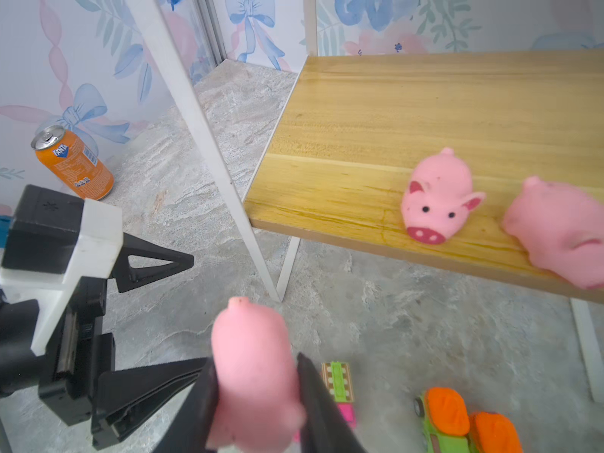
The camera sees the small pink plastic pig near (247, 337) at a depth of 0.08 m.
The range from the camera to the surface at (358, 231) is 0.16 m.
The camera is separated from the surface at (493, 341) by 0.28 m.
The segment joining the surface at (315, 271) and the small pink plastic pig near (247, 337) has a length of 0.25 m.
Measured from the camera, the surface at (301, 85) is 0.25 m away.
